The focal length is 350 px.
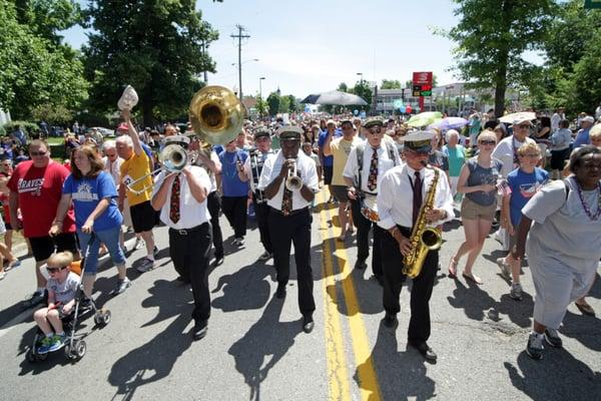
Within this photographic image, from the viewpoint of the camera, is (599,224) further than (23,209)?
No

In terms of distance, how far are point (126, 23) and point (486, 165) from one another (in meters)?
30.1

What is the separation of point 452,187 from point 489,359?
421 cm

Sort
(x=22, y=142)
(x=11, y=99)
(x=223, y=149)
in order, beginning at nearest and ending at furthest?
(x=223, y=149) < (x=11, y=99) < (x=22, y=142)

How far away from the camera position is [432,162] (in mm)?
6242

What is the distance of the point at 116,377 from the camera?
10.6 ft

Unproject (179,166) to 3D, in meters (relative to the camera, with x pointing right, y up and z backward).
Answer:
(-1.22, 0.34, -3.55)

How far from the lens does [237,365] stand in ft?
10.8

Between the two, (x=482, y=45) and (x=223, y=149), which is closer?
(x=223, y=149)

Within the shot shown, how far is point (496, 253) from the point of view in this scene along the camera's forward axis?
587cm

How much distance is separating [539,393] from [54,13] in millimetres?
34634

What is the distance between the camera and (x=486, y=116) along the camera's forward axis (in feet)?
60.5

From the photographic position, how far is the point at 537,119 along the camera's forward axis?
13.2m

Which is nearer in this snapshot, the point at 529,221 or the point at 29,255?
the point at 529,221

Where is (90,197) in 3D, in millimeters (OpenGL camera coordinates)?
(-2590, 31, -4352)

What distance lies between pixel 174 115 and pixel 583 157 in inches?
1296

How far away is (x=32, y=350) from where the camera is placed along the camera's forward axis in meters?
3.51

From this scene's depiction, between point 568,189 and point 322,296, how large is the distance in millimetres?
2897

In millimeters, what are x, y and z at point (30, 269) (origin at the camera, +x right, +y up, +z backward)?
(-4666, -1186, -6094)

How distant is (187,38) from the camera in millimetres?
29438

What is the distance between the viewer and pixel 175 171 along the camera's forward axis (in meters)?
3.58

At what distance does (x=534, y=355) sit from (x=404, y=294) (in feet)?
5.16

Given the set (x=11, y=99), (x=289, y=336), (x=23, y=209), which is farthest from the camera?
(x=11, y=99)
